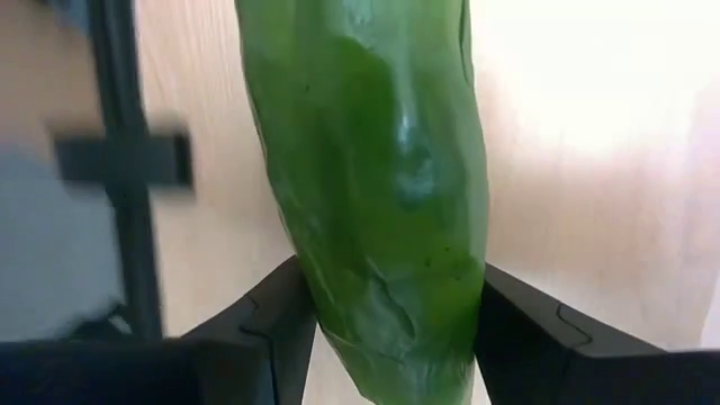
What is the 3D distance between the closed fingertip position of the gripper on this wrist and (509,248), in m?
0.037

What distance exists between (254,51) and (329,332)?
6.3 cm

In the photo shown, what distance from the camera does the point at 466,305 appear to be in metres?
0.080

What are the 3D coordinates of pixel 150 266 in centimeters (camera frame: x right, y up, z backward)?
(-8.6, -2.5, -14.6)

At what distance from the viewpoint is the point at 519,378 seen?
0.239 ft

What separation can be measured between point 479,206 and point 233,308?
52 mm

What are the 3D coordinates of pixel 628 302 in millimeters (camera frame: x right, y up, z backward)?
(82, -30, -112)

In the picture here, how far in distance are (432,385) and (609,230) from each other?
71mm

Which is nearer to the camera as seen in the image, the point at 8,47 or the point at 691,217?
the point at 691,217

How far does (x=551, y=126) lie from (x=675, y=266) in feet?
0.183

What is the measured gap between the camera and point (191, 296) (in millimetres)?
146

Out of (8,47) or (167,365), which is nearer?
(167,365)

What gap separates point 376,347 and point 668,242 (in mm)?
92

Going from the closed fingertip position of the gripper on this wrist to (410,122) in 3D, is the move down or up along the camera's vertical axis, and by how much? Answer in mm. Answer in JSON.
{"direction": "up", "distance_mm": 32}

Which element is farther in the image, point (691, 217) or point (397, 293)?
point (691, 217)

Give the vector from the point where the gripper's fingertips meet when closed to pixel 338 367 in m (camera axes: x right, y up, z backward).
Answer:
(-0.020, -0.044, -0.030)

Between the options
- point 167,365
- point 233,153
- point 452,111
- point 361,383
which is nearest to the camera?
point 167,365

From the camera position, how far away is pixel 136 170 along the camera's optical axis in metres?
0.134

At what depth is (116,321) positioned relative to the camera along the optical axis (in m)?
0.159

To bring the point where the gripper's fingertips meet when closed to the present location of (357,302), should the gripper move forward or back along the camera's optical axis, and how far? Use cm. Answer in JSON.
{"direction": "back", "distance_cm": 3.2}

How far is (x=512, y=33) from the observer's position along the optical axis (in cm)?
10.2

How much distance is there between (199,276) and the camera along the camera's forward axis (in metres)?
0.143

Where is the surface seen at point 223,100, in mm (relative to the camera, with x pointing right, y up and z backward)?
(-48, 35, -124)

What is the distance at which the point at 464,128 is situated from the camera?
0.215 feet

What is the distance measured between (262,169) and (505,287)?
0.284 ft

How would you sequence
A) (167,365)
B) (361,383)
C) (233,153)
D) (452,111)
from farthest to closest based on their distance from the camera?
(233,153) → (361,383) → (452,111) → (167,365)

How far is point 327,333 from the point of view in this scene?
88mm
